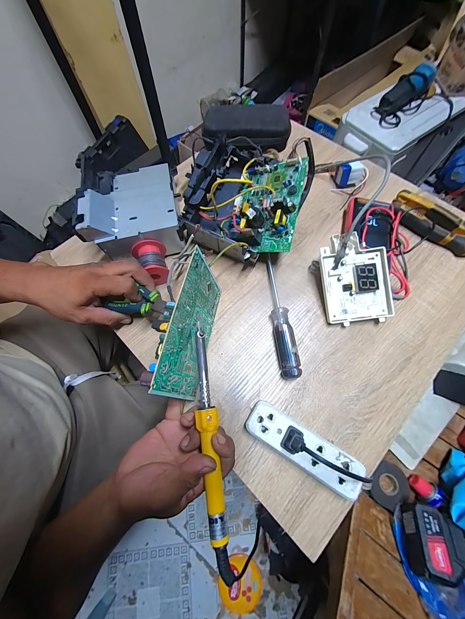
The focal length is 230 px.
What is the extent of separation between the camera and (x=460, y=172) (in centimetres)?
118.6

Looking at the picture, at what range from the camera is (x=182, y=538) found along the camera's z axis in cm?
83.5

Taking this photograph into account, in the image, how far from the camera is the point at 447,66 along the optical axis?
81.7 centimetres

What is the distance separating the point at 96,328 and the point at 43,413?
0.798 feet

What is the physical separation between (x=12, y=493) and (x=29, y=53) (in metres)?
1.276

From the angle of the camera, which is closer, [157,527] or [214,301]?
[214,301]

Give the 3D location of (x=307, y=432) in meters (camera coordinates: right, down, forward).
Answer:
(0.093, 0.153, 0.284)

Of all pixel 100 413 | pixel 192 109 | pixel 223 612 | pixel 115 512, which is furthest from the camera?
pixel 192 109

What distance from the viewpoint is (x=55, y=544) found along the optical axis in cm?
27.2

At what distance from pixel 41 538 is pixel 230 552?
0.829 metres

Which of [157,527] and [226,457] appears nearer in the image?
[226,457]

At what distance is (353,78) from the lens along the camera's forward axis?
3.889 feet

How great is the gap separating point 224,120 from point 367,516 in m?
0.910

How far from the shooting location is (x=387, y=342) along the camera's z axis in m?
0.344

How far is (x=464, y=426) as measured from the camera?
0.583 metres

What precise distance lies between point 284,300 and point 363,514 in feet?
1.779

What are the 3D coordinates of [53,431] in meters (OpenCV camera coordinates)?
(-0.265, 0.182, 0.338)

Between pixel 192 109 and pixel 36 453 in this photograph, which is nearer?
pixel 36 453

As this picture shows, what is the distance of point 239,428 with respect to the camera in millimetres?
307

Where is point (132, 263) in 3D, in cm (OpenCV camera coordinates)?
(-14.2, -6.5, 32.2)

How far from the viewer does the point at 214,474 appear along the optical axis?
0.760ft

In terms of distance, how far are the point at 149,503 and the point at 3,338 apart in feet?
1.569

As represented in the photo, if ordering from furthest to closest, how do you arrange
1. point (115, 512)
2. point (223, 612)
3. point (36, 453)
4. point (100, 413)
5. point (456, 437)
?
point (223, 612) → point (456, 437) → point (100, 413) → point (36, 453) → point (115, 512)
